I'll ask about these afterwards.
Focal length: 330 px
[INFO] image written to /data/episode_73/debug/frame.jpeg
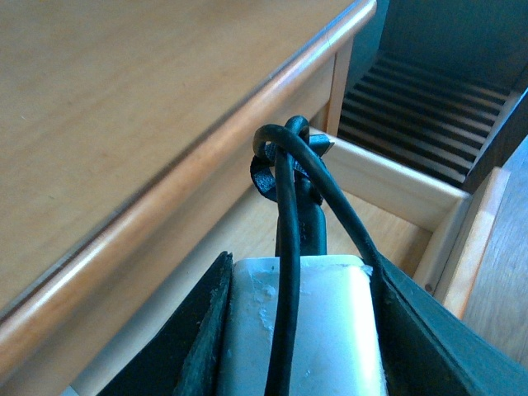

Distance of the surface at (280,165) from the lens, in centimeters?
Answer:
9.1
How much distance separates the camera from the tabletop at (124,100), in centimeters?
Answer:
26.6
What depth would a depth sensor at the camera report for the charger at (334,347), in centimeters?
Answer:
7.1
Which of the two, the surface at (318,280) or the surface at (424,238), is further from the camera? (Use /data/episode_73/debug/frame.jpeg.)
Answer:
surface at (424,238)
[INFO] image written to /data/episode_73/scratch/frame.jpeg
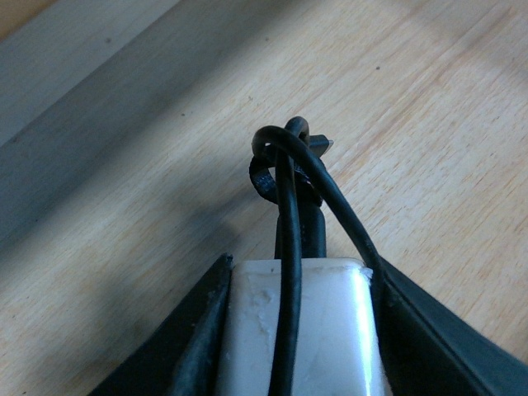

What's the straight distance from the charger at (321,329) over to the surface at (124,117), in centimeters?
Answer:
15.1
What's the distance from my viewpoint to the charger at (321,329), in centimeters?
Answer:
7.3
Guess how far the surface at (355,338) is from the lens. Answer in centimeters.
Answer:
7.1
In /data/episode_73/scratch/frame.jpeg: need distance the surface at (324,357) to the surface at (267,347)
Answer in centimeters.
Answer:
1.3
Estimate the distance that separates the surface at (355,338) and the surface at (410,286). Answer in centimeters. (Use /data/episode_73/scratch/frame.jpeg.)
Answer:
2.1
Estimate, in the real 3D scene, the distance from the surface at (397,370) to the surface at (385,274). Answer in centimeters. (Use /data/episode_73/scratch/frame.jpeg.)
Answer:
2.3
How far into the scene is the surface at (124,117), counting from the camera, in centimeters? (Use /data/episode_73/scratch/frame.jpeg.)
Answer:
17.3
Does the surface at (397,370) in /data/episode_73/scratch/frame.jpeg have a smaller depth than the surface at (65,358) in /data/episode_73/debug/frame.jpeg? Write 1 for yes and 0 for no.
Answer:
1
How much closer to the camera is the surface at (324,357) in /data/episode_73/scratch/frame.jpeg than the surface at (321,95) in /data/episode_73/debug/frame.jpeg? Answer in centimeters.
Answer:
27.8
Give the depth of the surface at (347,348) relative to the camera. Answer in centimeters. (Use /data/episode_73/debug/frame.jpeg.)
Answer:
7.1
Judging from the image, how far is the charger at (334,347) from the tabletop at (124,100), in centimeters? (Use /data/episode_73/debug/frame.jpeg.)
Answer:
25.9
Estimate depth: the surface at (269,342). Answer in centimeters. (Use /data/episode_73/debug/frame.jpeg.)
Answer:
7.4
